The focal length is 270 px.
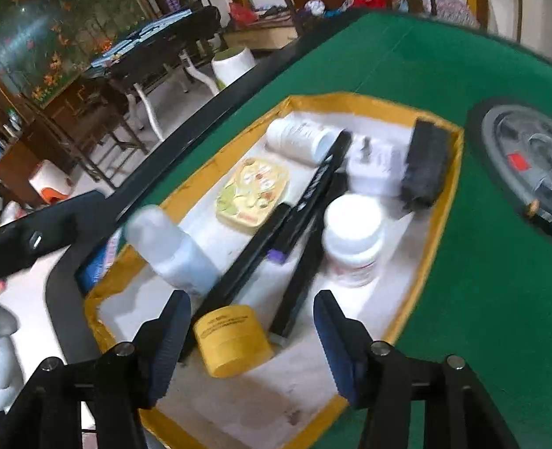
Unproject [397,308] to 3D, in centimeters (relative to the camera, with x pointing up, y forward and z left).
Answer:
(-5.6, 16.2, -8.2)

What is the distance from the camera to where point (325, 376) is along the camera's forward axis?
149mm

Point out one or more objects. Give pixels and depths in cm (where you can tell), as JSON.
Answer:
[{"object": "yellow-rimmed white tray", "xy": [444, 207], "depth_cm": 15.0}, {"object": "white bottle", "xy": [171, 248], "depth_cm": 15.8}, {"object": "round grey dial", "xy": [544, 169]}, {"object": "yellow jar", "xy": [232, 339], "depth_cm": 14.2}]

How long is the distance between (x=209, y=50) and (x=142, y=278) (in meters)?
2.792

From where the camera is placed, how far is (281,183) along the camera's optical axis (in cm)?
22.3

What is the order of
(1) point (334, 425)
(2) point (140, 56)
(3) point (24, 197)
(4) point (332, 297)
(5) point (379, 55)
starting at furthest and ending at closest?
(3) point (24, 197), (2) point (140, 56), (5) point (379, 55), (1) point (334, 425), (4) point (332, 297)

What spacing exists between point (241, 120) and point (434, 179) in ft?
0.819

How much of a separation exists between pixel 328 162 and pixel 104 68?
1.584 m

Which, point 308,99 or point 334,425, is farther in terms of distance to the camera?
point 308,99

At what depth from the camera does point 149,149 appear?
177.8 cm

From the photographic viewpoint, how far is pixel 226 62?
1.478 meters

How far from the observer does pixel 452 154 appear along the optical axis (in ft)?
0.557

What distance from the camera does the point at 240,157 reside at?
0.850 feet

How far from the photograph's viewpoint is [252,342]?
14.4 centimetres

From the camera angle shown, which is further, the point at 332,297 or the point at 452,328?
the point at 452,328

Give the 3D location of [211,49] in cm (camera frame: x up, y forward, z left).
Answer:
(176.7, 226.2, 61.9)

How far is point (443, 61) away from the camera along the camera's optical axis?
0.318m

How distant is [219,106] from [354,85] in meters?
0.192
